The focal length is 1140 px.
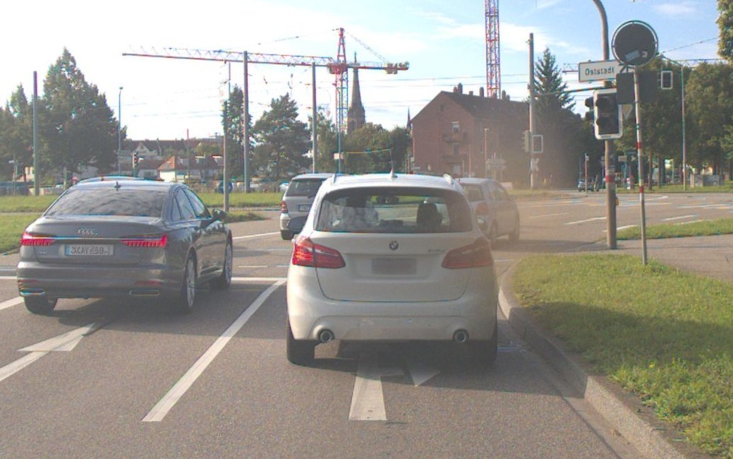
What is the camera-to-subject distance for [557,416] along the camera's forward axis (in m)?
7.54

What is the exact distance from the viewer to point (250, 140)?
7056 centimetres

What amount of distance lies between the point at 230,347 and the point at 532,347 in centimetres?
281

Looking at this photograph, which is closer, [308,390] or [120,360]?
[308,390]

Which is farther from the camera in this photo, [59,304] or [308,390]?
[59,304]

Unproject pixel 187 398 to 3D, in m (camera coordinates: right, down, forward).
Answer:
(-1.27, 1.14, 8.17)

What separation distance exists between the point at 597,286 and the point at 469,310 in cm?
520

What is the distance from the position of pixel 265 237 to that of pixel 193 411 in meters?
20.7

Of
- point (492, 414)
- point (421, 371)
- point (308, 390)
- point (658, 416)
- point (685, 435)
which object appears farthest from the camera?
point (421, 371)

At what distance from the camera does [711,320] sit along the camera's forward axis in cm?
1042

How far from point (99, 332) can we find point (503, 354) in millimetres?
4300

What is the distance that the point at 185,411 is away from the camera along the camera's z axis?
25.2 feet

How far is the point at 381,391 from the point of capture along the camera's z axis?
8.35 meters

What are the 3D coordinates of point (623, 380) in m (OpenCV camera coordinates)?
(1.74, 0.98, 7.77)

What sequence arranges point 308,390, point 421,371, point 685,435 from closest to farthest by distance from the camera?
point 685,435
point 308,390
point 421,371

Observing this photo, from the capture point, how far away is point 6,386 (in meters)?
8.59

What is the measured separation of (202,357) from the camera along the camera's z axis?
9986mm

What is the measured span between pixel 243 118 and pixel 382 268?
203 ft

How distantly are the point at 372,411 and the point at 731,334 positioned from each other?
3.52m

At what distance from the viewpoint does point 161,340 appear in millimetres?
11183

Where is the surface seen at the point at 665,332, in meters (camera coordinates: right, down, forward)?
(2.57, 0.84, 9.83)

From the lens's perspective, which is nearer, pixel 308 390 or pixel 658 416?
pixel 658 416

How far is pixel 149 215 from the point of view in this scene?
39.4 ft
